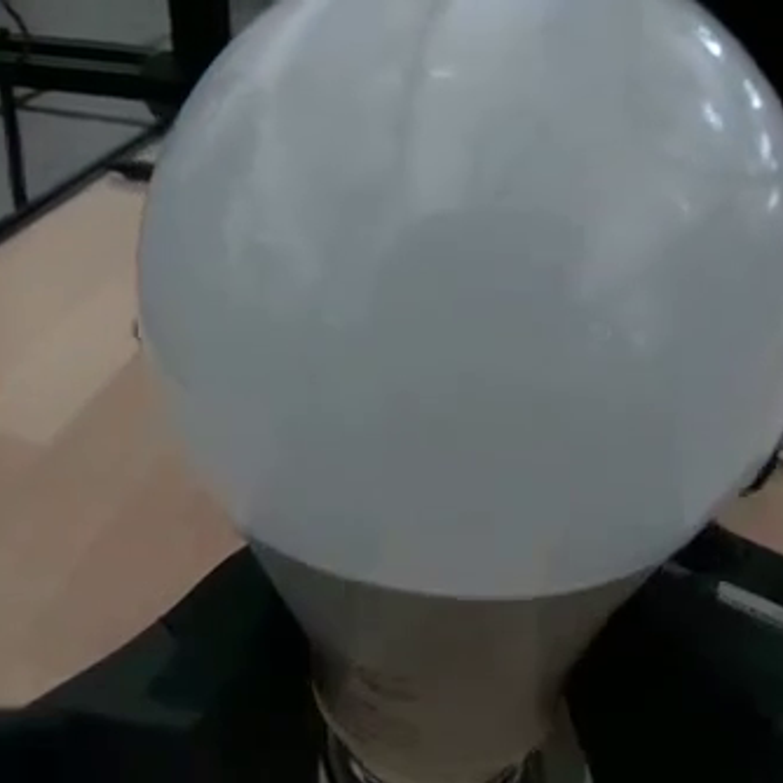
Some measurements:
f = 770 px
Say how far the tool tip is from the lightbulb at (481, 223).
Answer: 0.067 m
